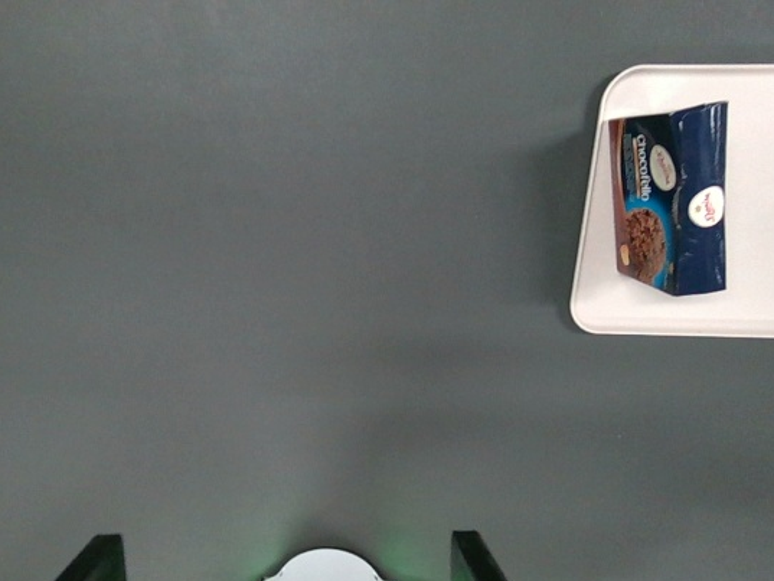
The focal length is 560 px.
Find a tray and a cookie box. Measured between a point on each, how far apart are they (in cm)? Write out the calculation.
Tray: pixel (666, 315), depth ≈ 57.1 cm
Cookie box: pixel (675, 199), depth ≈ 43.1 cm
Difference across the image ≈ 11.2 cm
Depth difference = 57.1 - 43.1 = 14.0 cm
Distance = √(difference across the image² + depth difference²) = √(11.2² + 14.0²) = 17.9 cm
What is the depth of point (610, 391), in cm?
62.6
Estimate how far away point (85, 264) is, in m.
0.609
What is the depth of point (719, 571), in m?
0.691
